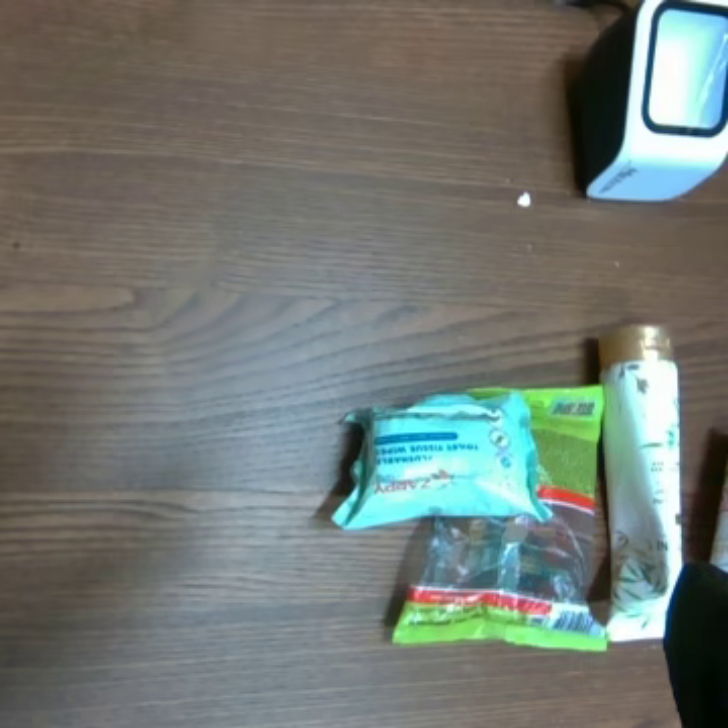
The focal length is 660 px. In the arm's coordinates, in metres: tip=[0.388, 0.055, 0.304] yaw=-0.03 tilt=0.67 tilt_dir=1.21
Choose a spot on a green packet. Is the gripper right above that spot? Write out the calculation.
Green packet: pixel (506, 577)
Going straight down, the gripper lands at: (175, 508)
Error right in the image ≈ 0.203 m
Error up in the image ≈ -0.041 m
Image right, in the arm's axes = (cos(yaw), sin(yaw)) = (cos(-0.03), sin(-0.03)) = (1.000, -0.030)
Image up, in the arm's axes = (-sin(yaw), cos(yaw)) = (0.030, 1.000)
Move = error right * image right + error up * image up = 0.203 * (1.000, -0.030) + (-0.041) * (0.030, 1.000) = (0.202, -0.047) m
Goal = tip + move = (0.388, 0.055) + (0.202, -0.047) = (0.590, 0.008) m
Length of the move = sqrt(0.202^2 + (-0.047)^2) = 0.207 m
Lined up (within 0.02 m)? 0.207 >= 0.02, so no
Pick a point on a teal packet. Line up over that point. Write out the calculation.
Teal packet: pixel (443, 464)
Going straight down, the gripper lands at: (175, 508)
Error right in the image ≈ 0.148 m
Error up in the image ≈ 0.027 m
Image right, in the arm's axes = (cos(yaw), sin(yaw)) = (cos(-0.03), sin(-0.03)) = (1.000, -0.030)
Image up, in the arm's axes = (-sin(yaw), cos(yaw)) = (0.030, 1.000)
Move = error right * image right + error up * image up = 0.148 * (1.000, -0.030) + 0.027 * (0.030, 1.000) = (0.149, 0.023) m
Goal = tip + move = (0.388, 0.055) + (0.149, 0.023) = (0.537, 0.078) m
Length of the move = sqrt(0.149^2 + 0.023^2) = 0.151 m
Lined up already (within 0.02 m)? 0.151 >= 0.02, so no
